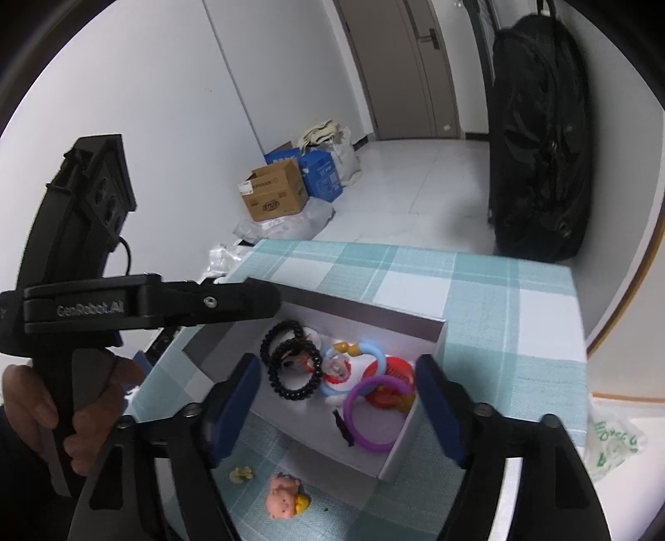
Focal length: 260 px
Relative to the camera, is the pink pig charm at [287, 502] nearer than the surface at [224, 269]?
yes

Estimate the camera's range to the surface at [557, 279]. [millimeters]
193 mm

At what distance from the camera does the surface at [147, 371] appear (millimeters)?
675 mm

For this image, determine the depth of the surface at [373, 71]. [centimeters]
166.3 cm

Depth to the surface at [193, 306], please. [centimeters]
8.9 cm

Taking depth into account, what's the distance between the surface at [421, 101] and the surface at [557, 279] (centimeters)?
228.8 cm

